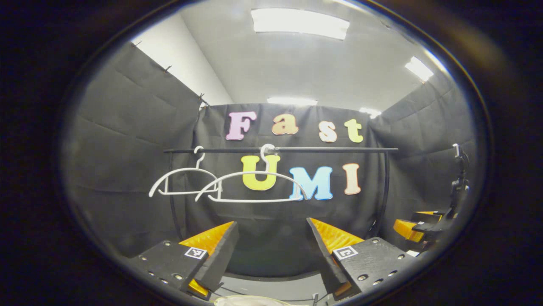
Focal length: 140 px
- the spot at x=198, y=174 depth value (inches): 42.6
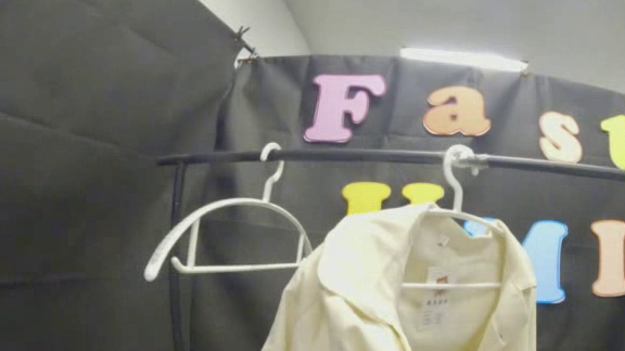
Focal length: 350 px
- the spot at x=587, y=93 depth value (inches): 43.0
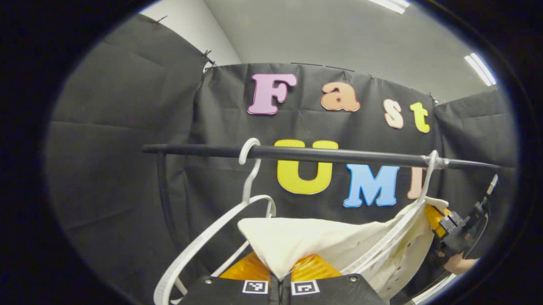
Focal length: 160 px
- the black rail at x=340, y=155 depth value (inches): 6.8
